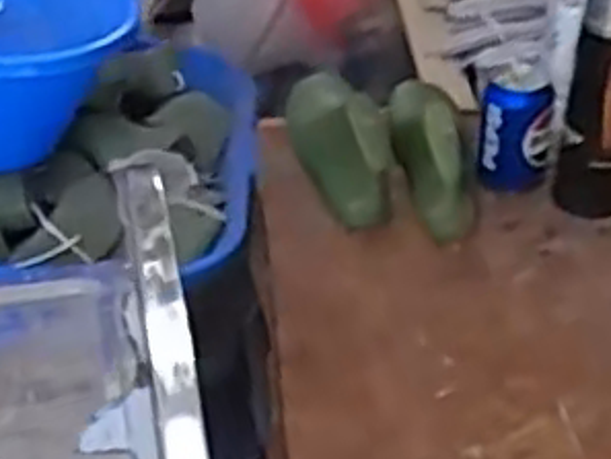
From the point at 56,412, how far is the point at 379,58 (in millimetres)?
1364

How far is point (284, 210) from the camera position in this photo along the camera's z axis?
1.140 meters

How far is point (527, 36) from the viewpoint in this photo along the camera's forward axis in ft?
4.349

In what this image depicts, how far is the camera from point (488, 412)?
0.898m

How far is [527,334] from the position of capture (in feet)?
3.197

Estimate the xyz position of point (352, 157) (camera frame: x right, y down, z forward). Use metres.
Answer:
(0.045, -0.068, 1.113)

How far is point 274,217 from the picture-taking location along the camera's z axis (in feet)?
3.739

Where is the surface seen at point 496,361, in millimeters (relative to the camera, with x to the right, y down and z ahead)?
(155, 107, 944)

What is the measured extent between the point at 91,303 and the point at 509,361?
0.342 meters

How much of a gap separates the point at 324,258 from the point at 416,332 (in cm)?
13.0

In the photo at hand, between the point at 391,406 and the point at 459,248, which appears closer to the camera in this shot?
the point at 391,406

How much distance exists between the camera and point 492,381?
3.029 ft

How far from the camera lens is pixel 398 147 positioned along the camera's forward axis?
113.4cm

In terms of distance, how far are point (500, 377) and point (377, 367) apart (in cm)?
9.9

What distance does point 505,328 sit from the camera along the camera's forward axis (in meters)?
0.980

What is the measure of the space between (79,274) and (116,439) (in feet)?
0.696

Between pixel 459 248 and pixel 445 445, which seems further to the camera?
pixel 459 248

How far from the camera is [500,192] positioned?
1159 mm

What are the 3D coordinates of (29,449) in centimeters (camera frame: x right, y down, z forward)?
(-19.7, 15.7, 81.9)

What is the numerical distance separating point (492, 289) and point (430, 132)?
0.498ft

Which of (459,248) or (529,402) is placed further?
(459,248)
